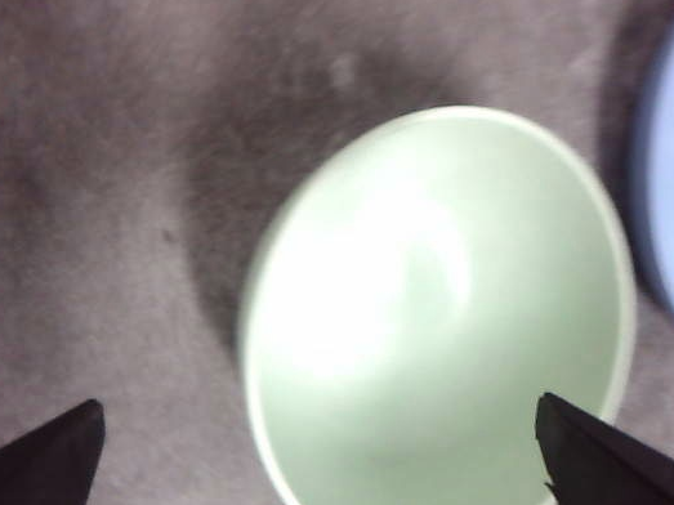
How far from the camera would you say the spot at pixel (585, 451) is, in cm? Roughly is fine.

10 cm

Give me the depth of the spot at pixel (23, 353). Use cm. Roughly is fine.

17 cm

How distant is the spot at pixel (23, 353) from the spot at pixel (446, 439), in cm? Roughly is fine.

14 cm

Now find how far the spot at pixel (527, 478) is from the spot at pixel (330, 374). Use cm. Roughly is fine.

8 cm

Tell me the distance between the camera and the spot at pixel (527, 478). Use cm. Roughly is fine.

20 cm

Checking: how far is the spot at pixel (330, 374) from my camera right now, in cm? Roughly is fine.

21 cm

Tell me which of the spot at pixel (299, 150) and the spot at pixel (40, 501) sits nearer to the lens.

The spot at pixel (40, 501)

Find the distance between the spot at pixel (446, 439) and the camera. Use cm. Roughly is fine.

21 cm

